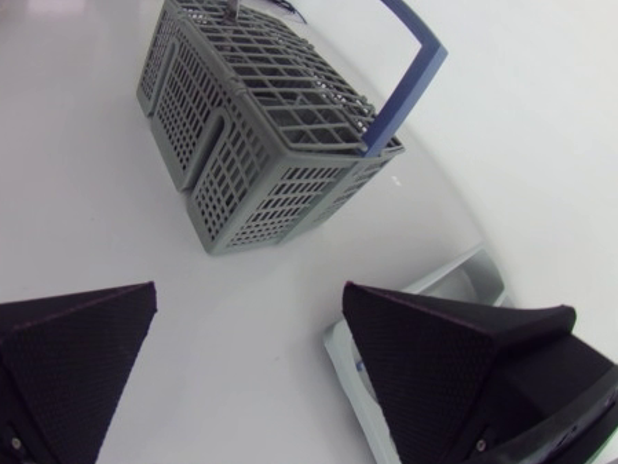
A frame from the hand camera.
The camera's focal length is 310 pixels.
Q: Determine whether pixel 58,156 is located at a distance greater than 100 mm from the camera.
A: yes
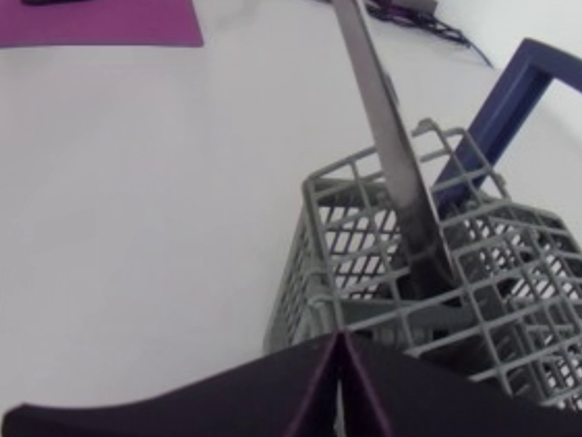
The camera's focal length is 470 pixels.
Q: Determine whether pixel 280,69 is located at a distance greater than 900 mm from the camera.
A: no
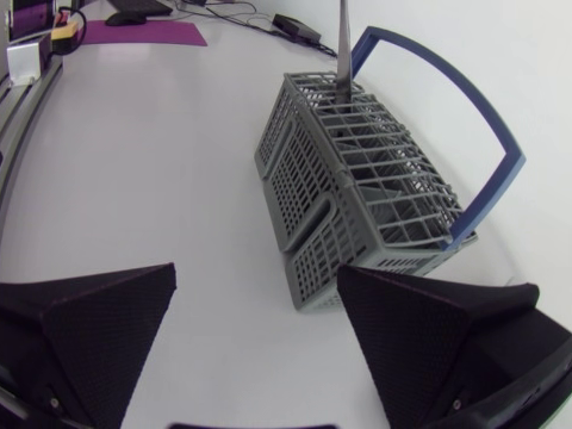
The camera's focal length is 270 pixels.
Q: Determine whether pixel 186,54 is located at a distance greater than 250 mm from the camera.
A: yes
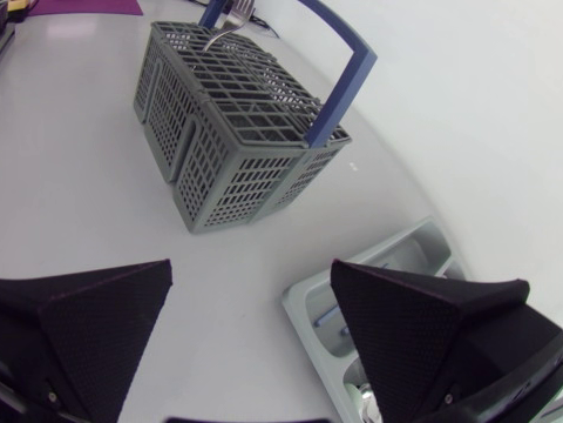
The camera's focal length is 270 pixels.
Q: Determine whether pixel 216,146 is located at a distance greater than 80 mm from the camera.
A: yes
